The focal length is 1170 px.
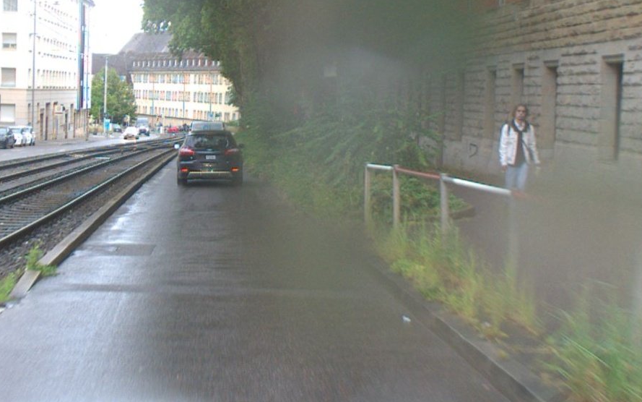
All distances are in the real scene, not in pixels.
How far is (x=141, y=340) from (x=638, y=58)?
42.2 ft

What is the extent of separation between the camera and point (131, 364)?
25.6 ft

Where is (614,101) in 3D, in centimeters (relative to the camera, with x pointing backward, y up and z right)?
(-2116, 170, 523)

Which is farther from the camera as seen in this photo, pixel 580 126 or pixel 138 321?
pixel 580 126

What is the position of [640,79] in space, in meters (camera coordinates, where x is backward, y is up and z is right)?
(-19.10, 1.87, 5.15)

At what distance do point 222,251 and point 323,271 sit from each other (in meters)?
2.09

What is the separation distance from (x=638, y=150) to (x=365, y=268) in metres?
7.72

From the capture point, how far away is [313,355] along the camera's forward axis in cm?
828

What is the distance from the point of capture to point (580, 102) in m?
22.4

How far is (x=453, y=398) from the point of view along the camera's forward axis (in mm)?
7095

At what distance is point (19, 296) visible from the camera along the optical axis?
10.8m

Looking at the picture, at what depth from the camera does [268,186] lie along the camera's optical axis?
29.5 metres

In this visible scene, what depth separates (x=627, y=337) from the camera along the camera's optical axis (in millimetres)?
5869

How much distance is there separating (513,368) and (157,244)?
9.09 m

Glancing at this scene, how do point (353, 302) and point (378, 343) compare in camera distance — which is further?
point (353, 302)

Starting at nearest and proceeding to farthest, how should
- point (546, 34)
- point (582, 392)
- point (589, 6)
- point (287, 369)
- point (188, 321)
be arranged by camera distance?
point (582, 392) → point (287, 369) → point (188, 321) → point (589, 6) → point (546, 34)

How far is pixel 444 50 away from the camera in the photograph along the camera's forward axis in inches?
1432

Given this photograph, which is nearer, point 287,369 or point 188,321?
point 287,369

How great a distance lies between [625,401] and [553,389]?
0.76m

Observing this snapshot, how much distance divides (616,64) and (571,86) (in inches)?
76.1

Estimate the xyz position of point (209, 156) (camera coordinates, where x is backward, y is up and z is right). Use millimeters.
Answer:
(-30824, 1110, -2977)

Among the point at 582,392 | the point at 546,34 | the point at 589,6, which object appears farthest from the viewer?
the point at 546,34

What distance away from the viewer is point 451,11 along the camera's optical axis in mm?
37081
